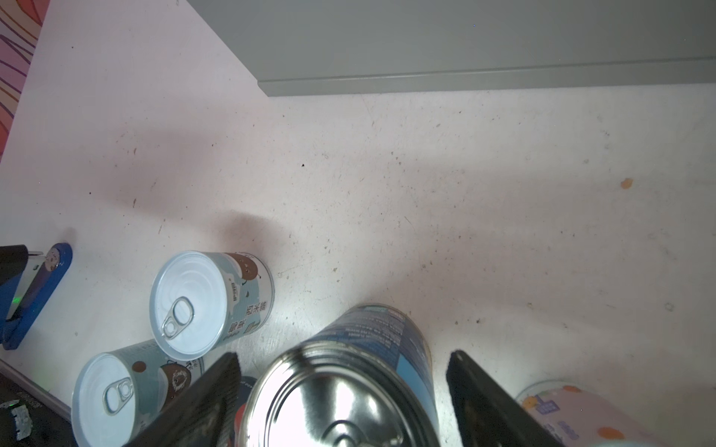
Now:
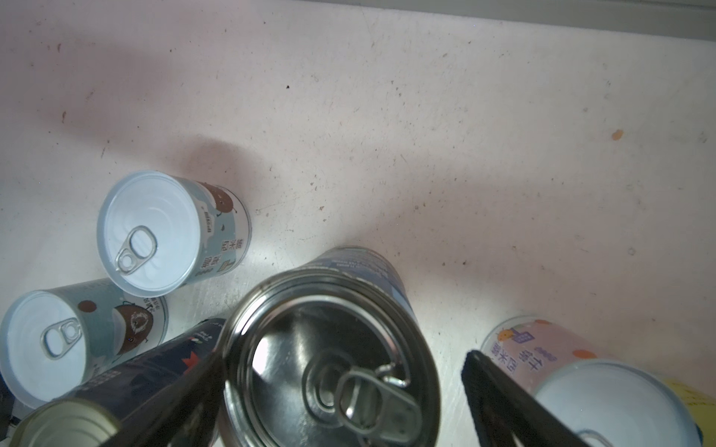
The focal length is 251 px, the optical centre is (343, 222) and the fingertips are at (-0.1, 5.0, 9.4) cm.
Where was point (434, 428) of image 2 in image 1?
out of view
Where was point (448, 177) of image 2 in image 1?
[452, 236]
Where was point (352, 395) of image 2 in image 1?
out of view
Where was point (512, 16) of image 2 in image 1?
[498, 86]
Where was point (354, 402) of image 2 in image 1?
out of view
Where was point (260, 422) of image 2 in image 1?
out of view
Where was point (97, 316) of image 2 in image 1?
[146, 376]
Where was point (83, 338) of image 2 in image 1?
[134, 396]
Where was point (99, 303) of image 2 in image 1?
[148, 363]
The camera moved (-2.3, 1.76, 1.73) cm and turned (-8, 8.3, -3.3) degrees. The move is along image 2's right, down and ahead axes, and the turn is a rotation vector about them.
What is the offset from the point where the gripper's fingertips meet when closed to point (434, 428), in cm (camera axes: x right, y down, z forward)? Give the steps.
Same point in image 1: out of view, so can't triangulate
Depth by eye: about 8.7 cm
Right of the camera: about 3.2 cm
Down from the camera: about 6.7 cm
Offset = (right, down, depth) - fingertips = (3.2, 6.7, 8.7) - (-0.1, 5.0, 9.4) = (3.3, 1.7, -0.7) cm
Between the fingers? maybe
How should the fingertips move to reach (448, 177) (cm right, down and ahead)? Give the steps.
Same point in image 1: (452, 236)
Lens distortion: small
Without the rotation = (452, 236) rotated by (8, -8.3, 3.3) degrees = (411, 206)
Parallax in x = 411 - 448 = -37 px
Pixels from centre = 411 - 343 = 68 px
Depth = (focal length * move right - pixels from centre * move ahead) / parallax = (251 * (-2.3) - 68 * 1.73) / (-37) = (-577.3 - 117.64) / (-37) = -694.94 / (-37) = 18.8 cm
Right of the camera: about 7.8 cm
Down from the camera: about -3.1 cm
Offset = (right, down, depth) - fingertips = (7.8, -3.1, 18.8) - (-0.1, 5.0, 9.4) = (7.9, -8.1, 9.4) cm
Between the fingers? no
